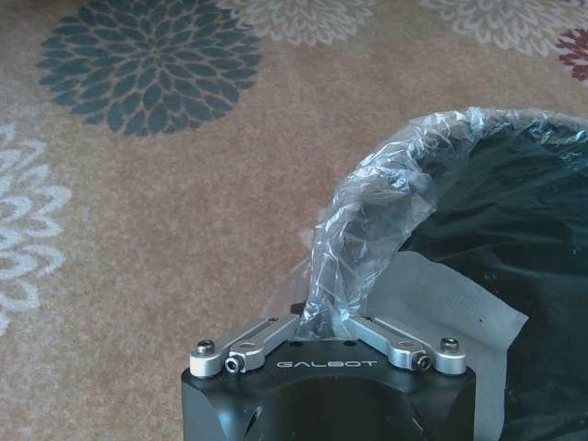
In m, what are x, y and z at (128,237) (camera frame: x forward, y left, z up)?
(0.492, 0.224, -0.023)

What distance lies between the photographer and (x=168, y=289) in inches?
18.38

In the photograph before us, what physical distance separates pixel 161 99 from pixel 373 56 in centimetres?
40.4

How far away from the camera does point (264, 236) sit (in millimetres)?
514

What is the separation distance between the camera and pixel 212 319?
1.498 feet

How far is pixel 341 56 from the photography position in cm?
69.6

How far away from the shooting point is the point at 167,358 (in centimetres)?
43.1

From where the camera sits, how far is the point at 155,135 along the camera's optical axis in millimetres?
571

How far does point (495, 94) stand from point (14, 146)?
827 mm

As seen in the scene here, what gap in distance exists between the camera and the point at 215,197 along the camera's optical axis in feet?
1.75

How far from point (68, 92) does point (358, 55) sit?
516 mm

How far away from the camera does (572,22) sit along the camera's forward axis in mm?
827

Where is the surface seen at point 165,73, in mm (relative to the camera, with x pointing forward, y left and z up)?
(630, 222, 253)

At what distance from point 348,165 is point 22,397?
0.52 metres

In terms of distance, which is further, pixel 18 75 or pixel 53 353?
pixel 18 75

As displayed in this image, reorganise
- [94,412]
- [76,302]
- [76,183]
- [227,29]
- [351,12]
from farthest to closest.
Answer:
[351,12] → [227,29] → [76,183] → [76,302] → [94,412]

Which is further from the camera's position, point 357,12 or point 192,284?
point 357,12

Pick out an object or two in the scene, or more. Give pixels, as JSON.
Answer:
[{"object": "trash bin", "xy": [517, 239]}, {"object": "clear liner", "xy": [369, 210]}]
